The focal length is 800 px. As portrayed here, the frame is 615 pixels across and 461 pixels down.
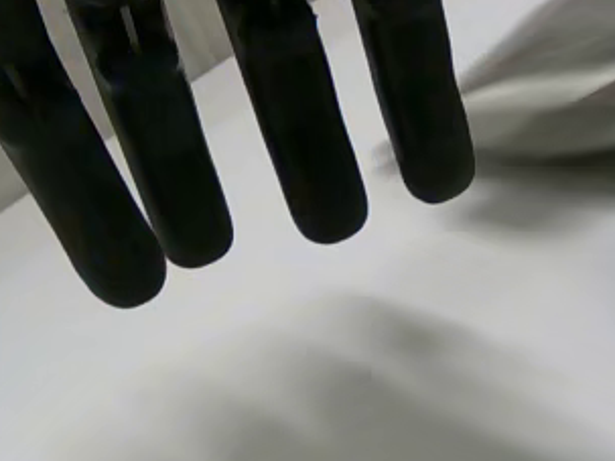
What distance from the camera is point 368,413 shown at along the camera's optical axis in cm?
24.9

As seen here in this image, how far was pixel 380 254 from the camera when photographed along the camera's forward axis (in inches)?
12.63

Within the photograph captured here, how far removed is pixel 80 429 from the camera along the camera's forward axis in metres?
0.318

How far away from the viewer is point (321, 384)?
0.271 m

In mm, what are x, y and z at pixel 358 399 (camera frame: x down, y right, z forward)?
(55, 17, 257)

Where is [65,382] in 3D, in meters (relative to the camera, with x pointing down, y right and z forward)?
(0.067, -0.106, 0.353)

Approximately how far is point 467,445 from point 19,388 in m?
0.233

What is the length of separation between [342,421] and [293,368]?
0.039 metres

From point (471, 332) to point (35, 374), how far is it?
216 millimetres

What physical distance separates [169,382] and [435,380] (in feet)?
0.382

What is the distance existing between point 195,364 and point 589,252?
155mm

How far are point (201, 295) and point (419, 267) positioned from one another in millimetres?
107

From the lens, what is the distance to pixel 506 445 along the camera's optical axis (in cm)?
21.3

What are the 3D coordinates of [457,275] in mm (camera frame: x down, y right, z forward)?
(16, 55, 287)

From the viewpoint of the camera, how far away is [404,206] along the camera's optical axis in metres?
0.344

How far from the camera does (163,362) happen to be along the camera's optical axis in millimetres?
328

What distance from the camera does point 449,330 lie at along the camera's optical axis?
0.866ft

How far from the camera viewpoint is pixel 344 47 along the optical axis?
552mm
